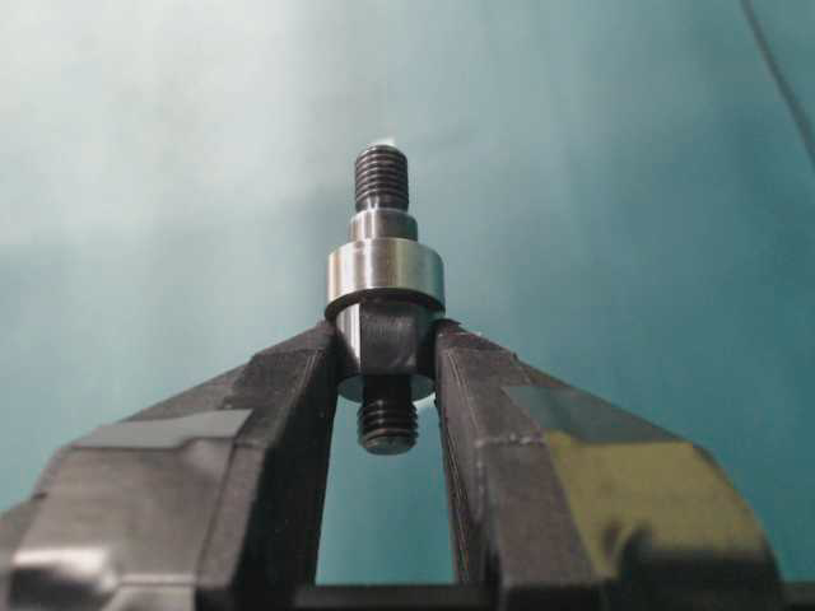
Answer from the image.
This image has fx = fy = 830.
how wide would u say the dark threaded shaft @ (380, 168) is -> 1.0 centimetres
